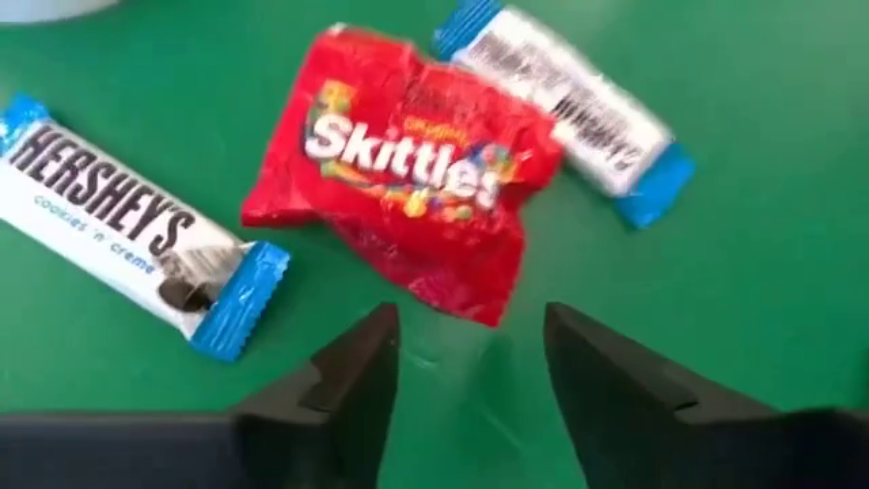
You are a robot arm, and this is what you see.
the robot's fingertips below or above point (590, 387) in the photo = above
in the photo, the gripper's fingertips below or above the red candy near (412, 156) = below
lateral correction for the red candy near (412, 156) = left
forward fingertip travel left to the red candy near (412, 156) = 2.4 centimeters
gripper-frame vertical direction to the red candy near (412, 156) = up
